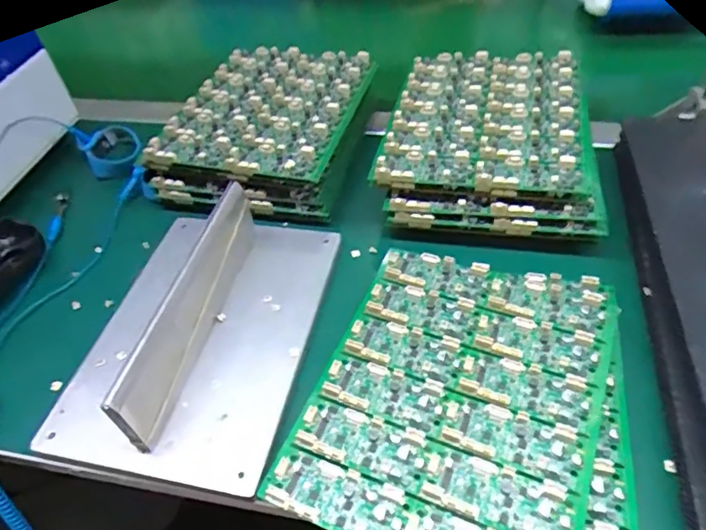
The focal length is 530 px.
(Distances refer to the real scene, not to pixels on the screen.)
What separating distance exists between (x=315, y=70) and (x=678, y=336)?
1.199ft

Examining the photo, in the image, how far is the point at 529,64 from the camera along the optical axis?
0.46 m

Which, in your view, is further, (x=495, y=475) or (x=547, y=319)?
(x=547, y=319)

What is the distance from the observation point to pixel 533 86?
0.43m

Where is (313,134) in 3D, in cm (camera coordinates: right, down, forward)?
(-3.2, -10.4, 41.8)

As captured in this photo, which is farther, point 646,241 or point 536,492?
point 646,241

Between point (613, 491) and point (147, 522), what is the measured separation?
1.242ft

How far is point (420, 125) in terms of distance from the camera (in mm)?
416

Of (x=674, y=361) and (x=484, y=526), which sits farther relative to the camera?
(x=674, y=361)

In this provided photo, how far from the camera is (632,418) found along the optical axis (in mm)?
294

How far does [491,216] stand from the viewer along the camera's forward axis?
0.38m

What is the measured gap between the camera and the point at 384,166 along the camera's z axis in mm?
386

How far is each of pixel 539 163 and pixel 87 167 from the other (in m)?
0.40

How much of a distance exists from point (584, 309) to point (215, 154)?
0.29 meters

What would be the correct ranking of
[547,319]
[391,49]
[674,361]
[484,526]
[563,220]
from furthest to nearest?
[391,49] → [563,220] → [547,319] → [674,361] → [484,526]

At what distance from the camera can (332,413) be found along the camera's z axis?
30.0 centimetres

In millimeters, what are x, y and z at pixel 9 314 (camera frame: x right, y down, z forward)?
(-245, 35, 376)

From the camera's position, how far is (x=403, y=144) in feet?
1.31

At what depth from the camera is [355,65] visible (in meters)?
0.48

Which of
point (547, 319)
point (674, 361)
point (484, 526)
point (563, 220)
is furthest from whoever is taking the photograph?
point (563, 220)

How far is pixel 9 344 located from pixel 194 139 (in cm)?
20.7

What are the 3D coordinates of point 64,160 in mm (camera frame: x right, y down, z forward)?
(-260, -94, 473)

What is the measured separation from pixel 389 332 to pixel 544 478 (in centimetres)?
12.0
